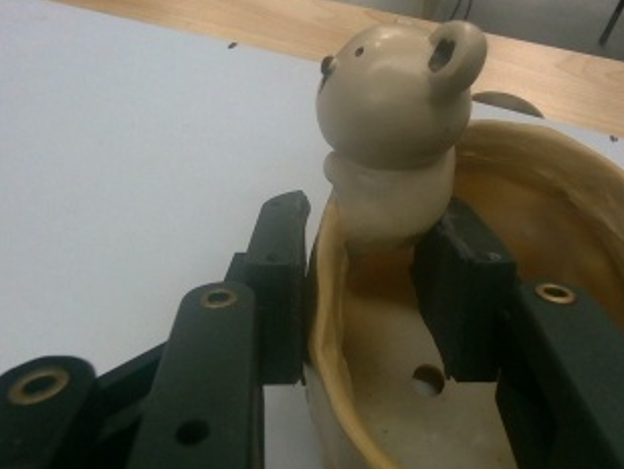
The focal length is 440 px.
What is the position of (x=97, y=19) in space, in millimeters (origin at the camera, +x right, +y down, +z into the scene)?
(-129, -130, 268)

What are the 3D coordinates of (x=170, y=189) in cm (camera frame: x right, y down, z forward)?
(-5.9, -1.9, 18.8)

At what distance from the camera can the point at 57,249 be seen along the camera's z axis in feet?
0.564

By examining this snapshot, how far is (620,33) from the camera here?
1.385m

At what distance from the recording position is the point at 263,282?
74mm

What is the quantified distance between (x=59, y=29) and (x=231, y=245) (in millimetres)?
195

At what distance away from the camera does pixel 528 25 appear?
4.606 feet

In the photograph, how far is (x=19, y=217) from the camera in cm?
18.1

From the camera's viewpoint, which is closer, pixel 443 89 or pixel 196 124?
pixel 443 89

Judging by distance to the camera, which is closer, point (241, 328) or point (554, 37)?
point (241, 328)

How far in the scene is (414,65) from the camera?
0.202 feet

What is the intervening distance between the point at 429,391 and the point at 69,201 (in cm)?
15.9

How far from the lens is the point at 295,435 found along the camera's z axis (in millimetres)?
130

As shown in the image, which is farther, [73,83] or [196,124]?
[73,83]

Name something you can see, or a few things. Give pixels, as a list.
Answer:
- shallow dish (600,241)

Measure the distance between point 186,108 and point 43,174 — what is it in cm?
7.0

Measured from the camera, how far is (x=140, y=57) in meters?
0.244

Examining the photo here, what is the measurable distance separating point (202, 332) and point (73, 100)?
0.208 m
